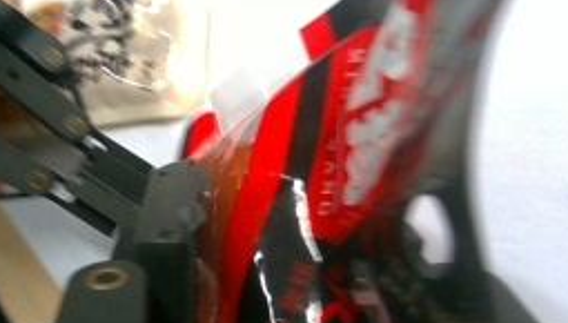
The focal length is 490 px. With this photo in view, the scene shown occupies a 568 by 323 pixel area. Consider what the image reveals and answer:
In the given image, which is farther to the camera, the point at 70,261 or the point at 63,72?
the point at 70,261

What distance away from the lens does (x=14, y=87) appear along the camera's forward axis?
0.460ft

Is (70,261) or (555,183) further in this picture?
(70,261)

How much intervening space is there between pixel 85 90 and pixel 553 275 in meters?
0.177

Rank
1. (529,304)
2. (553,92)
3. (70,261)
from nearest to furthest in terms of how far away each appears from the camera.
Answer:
1. (529,304)
2. (553,92)
3. (70,261)

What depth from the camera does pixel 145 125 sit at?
19.9 cm

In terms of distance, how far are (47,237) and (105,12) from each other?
106 millimetres

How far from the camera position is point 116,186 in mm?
150

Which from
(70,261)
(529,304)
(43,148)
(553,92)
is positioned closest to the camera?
(529,304)

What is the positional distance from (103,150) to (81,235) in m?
0.055

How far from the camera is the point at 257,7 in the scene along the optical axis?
210mm

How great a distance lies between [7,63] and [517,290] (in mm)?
159

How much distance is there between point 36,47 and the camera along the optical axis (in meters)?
0.142

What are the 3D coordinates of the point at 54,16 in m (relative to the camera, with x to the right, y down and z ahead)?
(-0.113, -0.072, 0.226)

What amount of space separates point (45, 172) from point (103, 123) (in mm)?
62

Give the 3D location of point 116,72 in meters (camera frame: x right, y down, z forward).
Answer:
(-0.071, -0.038, 0.199)

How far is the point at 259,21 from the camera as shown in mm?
206

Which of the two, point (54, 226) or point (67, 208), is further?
point (54, 226)

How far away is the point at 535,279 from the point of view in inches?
5.34

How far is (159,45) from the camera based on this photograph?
0.660 ft

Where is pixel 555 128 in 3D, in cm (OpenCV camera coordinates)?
(7.7, -0.9, 15.1)

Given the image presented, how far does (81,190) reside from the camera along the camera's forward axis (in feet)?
0.469

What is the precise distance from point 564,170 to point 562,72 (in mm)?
32
